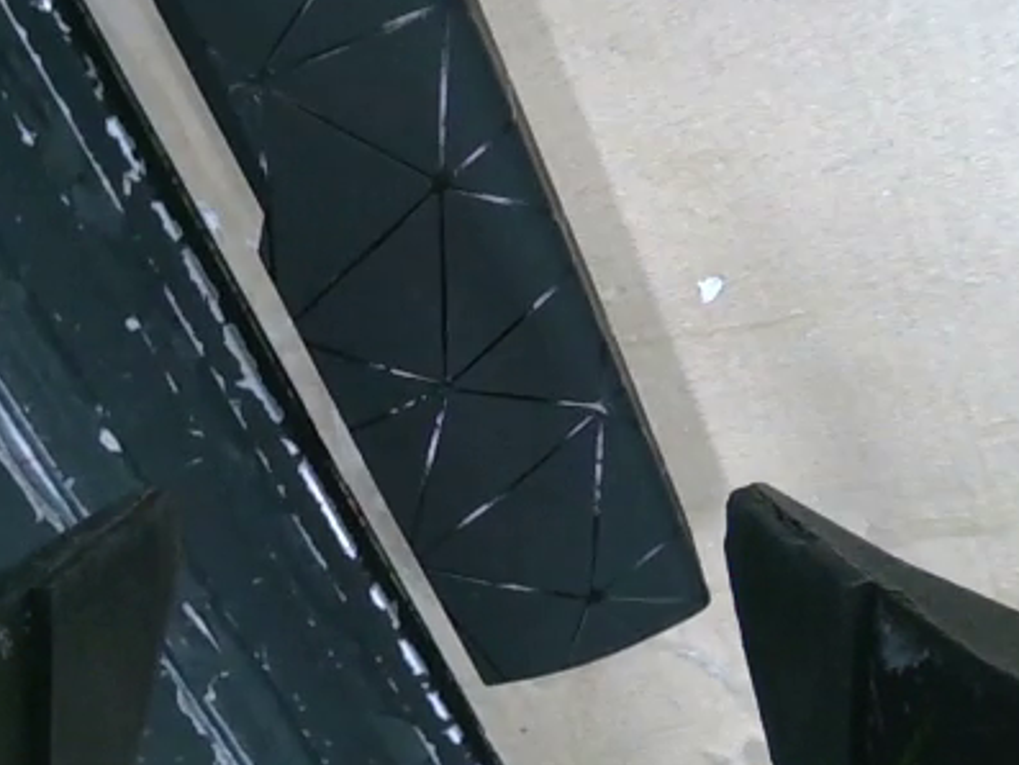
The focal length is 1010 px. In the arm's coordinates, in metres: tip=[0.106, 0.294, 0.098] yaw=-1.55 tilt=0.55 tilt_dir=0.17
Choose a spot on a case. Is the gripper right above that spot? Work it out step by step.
Case: at (429, 255)
Where the gripper would land: (476, 390)
Gap right in the picture ≈ -0.008 m
Gap up in the picture ≈ 0.027 m
Picture right, in the arm's axes = (cos(yaw), sin(yaw)) = (cos(-1.55), sin(-1.55)) = (0.021, -1.000)
Picture up, in the arm's axes = (-sin(yaw), cos(yaw)) = (1.000, 0.021)
Move = gap right × picture right + gap up × picture up = -0.008 × (0.021, -1.000) + 0.027 × (1.000, 0.021) = (0.027, 0.009) m
New position = tip + move = (0.106, 0.294) + (0.027, 0.009) = (0.133, 0.303) m
Distance to move = √(0.027² + 0.009²) = 0.028 m
Lined up (within 0.02 m)? 0.028 ≥ 0.02, so no
